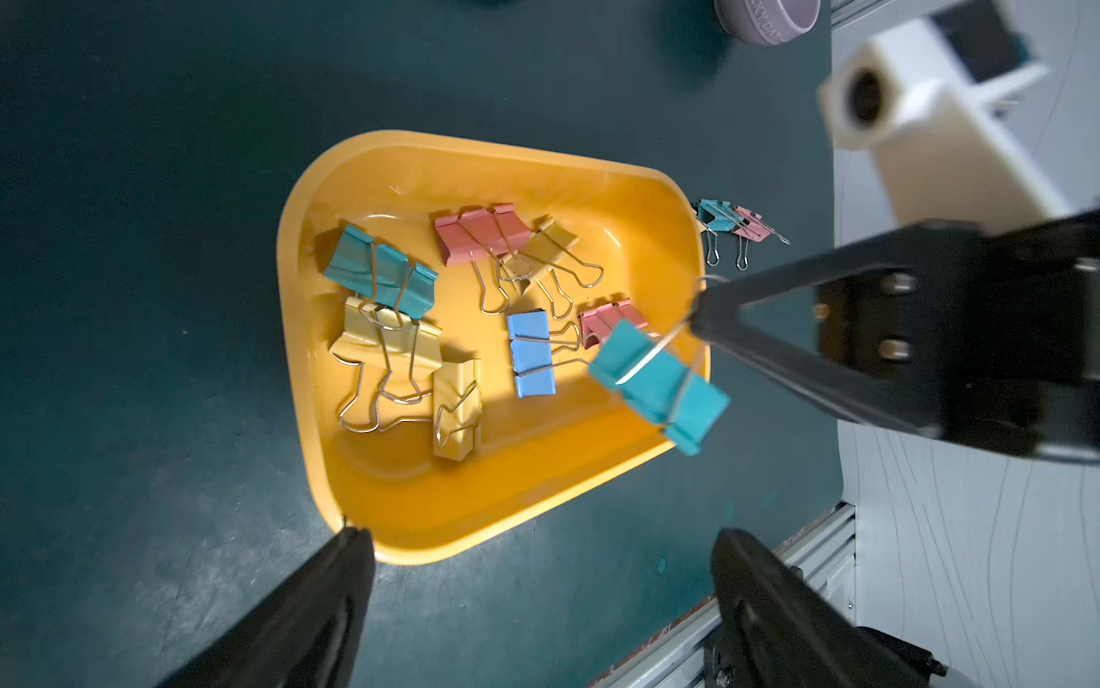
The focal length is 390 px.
Can you estimate how wide the teal clip actually is?
-> 2.3 cm
Tell me how long the teal clip is, end to end.
a) 8.6 cm
b) 4.6 cm
-> b) 4.6 cm
how far away is the tabletop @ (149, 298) from the camera in this shot
a) 24.9 cm
b) 15.5 cm
-> b) 15.5 cm
Compare the depth of the teal clip and the box; which is closer to the camera?
a) the box
b) the teal clip
-> b) the teal clip
